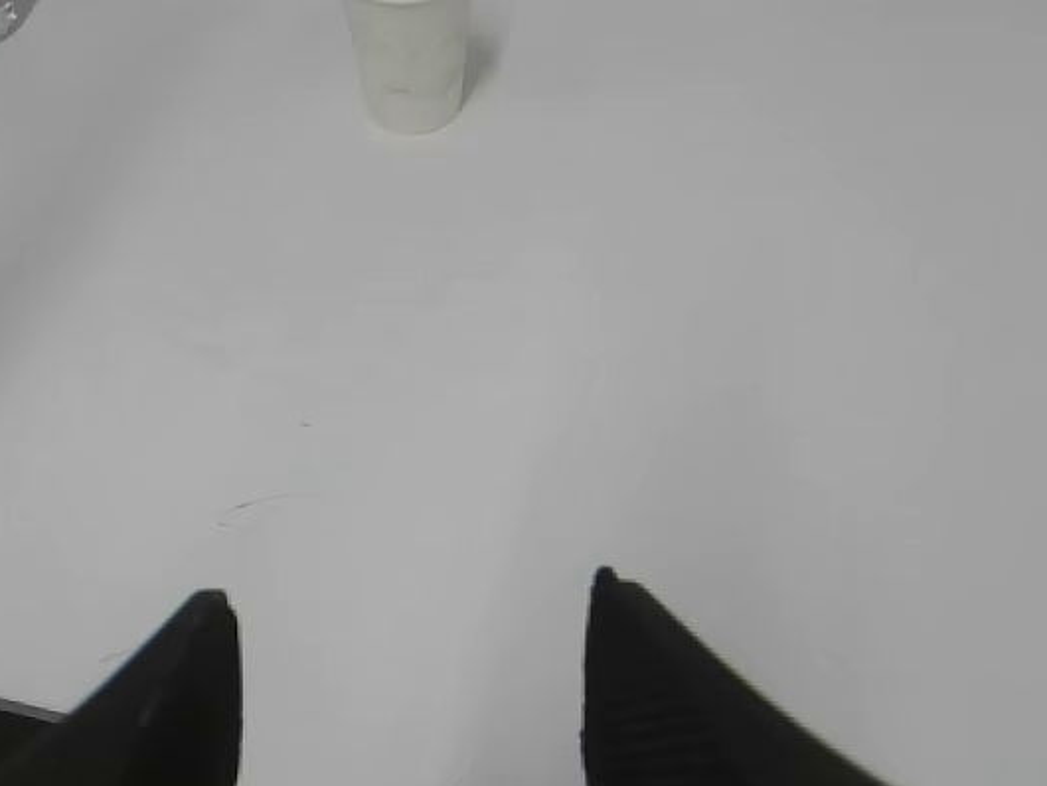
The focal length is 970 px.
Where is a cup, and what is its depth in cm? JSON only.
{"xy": [407, 40], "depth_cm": 46.9}
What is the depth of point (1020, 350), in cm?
41.8
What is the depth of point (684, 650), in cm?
10.0
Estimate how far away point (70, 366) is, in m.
0.436
